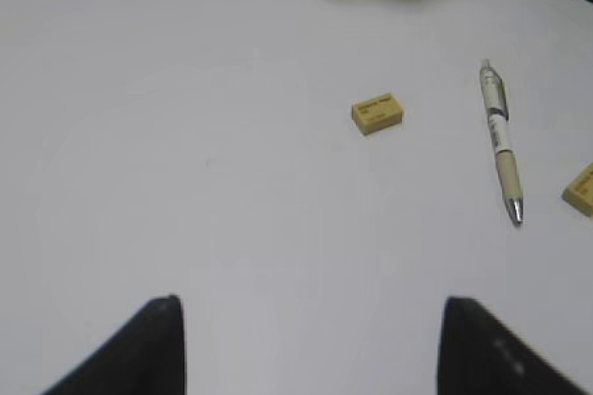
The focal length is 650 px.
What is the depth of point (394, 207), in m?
0.417
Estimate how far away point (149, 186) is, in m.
0.430
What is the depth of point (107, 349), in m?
0.096
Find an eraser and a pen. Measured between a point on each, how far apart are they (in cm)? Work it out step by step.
Eraser: pixel (378, 113), depth ≈ 45.4 cm
Pen: pixel (489, 80), depth ≈ 47.7 cm
Difference across the image ≈ 8.8 cm
Depth difference = 47.7 - 45.4 = 2.3 cm
Total distance = √(difference across the image² + depth difference²) = √(8.8² + 2.3²) = 9.1 cm
